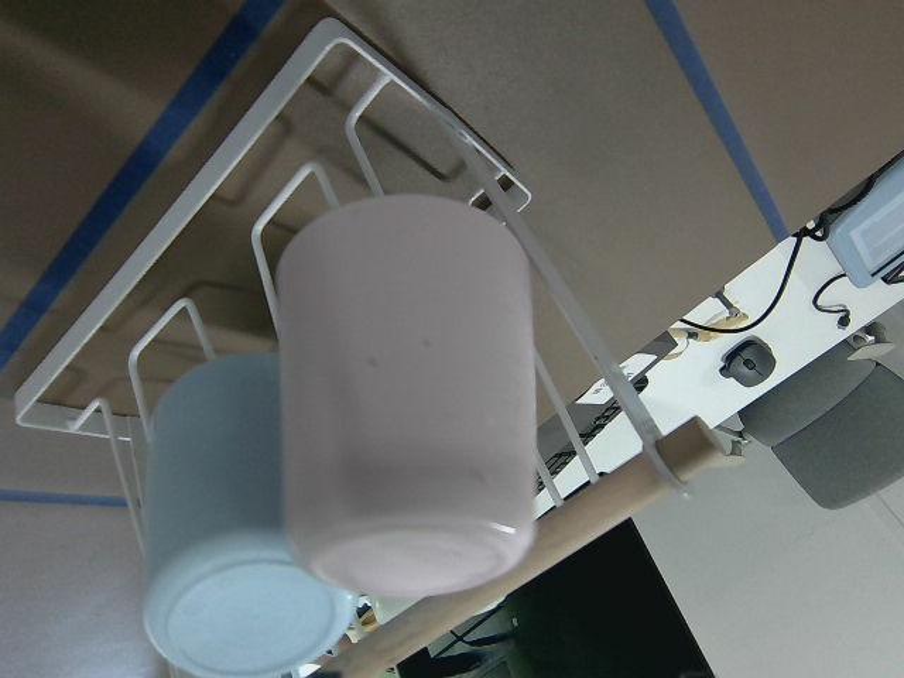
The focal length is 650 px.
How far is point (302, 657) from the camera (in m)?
0.191
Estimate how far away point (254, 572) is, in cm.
16.5
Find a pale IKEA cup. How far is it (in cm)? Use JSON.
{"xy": [406, 324], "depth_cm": 15.5}
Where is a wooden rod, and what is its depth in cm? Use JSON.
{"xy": [688, 448], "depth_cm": 17.6}
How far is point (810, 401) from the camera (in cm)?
189.8
